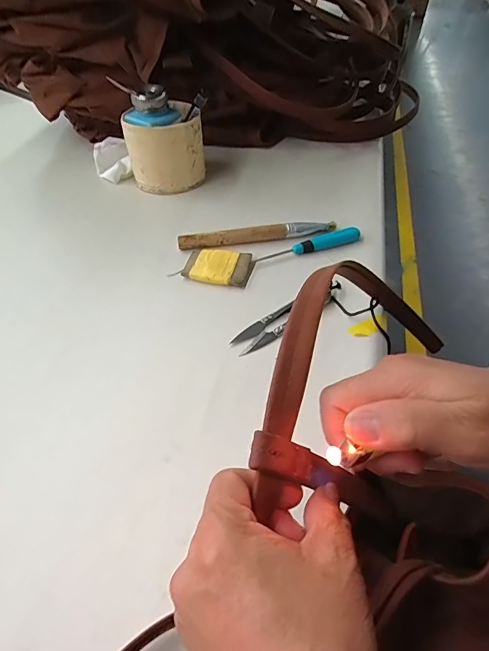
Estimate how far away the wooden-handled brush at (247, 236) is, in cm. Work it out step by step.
Edge pixels: (177, 244), (336, 225)
Real size across the line of sight: about 16.8 cm
Size in the image = sqrt((336 - 177)^2 + (244 - 225)^2) = 160 px
Focal length: about 410 px
Distance = focal length * real size / size in the image = 410 * 16.8 / 160 = 43.0 cm
